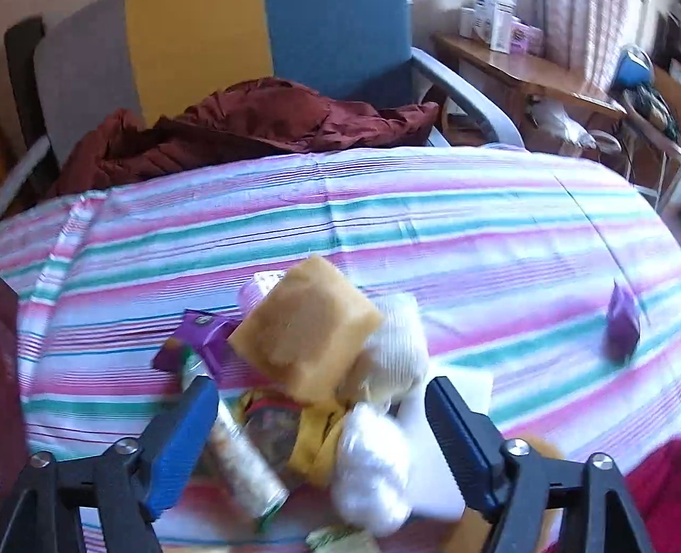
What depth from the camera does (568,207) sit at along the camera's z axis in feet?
1.11

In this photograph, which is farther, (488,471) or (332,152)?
(332,152)

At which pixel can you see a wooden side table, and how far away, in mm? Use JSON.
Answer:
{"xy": [531, 72], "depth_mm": 675}

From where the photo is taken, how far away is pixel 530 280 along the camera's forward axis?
0.27m

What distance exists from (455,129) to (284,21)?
801mm

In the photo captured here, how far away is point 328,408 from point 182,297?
0.17 m

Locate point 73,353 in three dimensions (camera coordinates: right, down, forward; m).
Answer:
(-0.239, 0.067, 0.217)

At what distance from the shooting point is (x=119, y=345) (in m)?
0.23

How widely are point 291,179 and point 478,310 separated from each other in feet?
0.78

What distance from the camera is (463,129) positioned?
116.5cm

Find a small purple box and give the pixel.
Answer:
(622, 323)

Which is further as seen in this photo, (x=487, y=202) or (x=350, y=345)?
(x=487, y=202)

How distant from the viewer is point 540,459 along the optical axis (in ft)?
0.21

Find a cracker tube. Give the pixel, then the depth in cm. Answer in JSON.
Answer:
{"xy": [243, 467], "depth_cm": 13.8}

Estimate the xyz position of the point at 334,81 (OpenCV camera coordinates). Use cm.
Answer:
(-0.8, -51.2, 75.4)

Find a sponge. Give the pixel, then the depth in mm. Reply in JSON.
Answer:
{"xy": [307, 328], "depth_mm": 163}

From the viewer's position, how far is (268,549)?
0.14 meters

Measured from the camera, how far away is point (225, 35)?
0.62 metres

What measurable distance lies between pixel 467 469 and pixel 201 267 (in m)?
0.27

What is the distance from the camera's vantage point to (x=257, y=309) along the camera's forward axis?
179 mm

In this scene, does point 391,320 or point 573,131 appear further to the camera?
point 573,131
